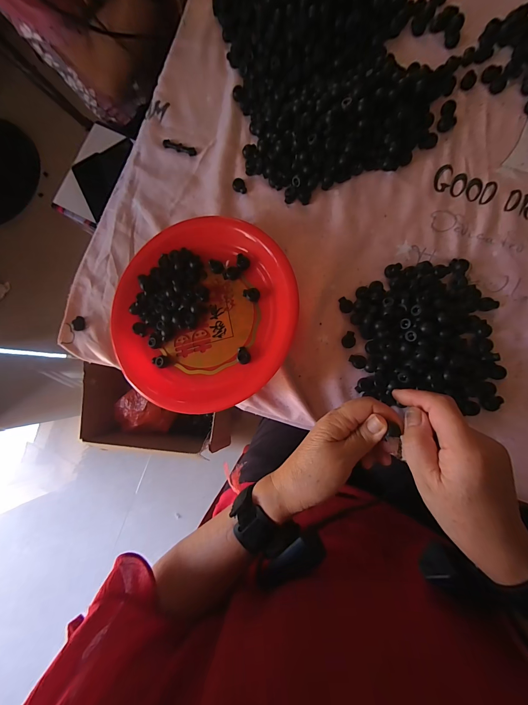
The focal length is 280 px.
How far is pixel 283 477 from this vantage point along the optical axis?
0.890 ft

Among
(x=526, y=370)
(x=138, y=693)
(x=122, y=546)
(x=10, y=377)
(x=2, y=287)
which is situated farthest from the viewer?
(x=10, y=377)

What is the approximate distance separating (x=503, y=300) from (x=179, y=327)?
0.427 meters

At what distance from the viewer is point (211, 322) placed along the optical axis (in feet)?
1.263

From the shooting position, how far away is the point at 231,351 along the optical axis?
0.375 m

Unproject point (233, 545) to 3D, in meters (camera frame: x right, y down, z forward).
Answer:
(-0.030, 0.188, 0.273)

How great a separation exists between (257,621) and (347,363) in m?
0.282

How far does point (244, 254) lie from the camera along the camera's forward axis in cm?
38.5

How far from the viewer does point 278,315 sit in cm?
36.2

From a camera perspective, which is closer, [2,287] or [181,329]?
[181,329]

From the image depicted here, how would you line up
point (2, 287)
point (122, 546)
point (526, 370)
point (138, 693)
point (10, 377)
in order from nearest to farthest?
point (138, 693) < point (526, 370) < point (122, 546) < point (2, 287) < point (10, 377)

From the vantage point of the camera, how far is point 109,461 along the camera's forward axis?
34.86 inches

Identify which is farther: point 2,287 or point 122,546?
point 2,287

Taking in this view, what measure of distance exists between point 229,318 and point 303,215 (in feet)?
0.601

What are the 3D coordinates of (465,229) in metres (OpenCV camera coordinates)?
(0.267, -0.163, 0.372)

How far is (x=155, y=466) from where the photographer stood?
35.01 inches

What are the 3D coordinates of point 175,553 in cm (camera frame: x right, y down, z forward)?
(-9.1, 20.7, 29.0)

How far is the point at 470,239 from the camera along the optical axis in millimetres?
370

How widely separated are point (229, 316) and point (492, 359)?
1.109 feet

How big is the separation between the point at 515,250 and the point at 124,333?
20.98 inches

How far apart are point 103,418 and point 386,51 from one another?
952mm

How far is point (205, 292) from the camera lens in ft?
1.259

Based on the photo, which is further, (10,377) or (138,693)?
(10,377)
